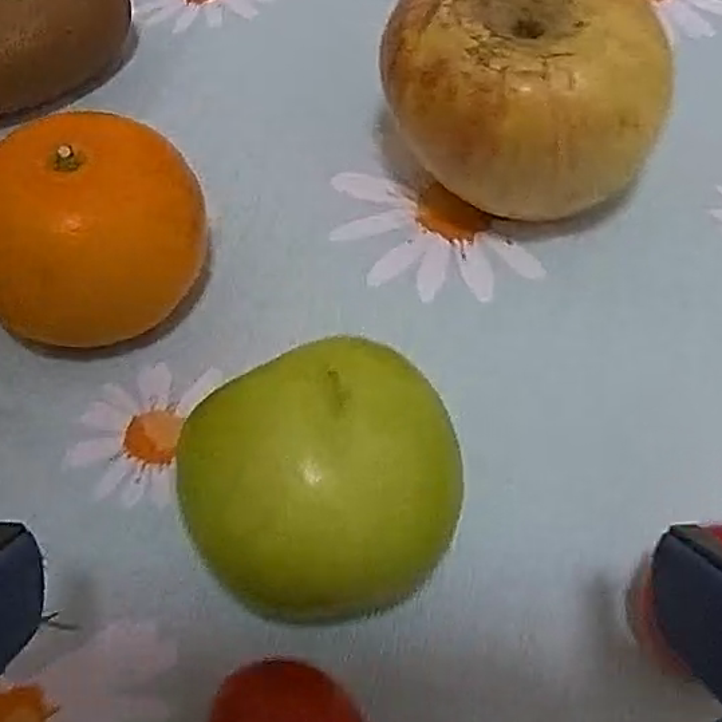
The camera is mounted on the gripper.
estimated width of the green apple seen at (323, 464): 5.1 centimetres
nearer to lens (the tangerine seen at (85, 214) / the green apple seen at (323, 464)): the green apple
